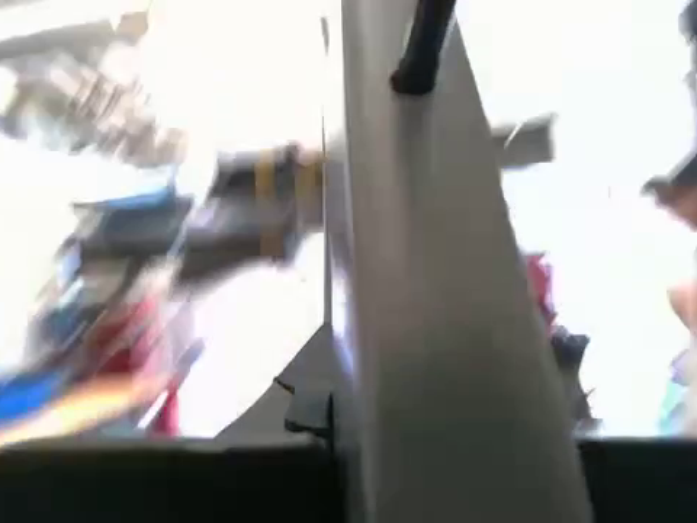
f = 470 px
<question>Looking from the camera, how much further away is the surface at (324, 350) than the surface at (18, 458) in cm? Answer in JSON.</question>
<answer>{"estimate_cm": 5.4}</answer>
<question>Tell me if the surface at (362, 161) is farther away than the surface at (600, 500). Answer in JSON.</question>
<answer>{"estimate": true}</answer>
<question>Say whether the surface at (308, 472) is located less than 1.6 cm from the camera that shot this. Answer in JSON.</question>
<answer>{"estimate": false}</answer>
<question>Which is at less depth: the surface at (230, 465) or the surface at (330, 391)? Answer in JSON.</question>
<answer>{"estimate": "surface at (230, 465)"}</answer>
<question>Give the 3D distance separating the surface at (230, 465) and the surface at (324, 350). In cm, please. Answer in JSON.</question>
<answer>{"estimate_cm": 5.3}</answer>
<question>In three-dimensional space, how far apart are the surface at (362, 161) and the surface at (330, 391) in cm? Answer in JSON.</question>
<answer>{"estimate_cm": 3.6}</answer>
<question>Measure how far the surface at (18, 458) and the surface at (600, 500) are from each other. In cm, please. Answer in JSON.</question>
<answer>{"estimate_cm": 4.5}</answer>
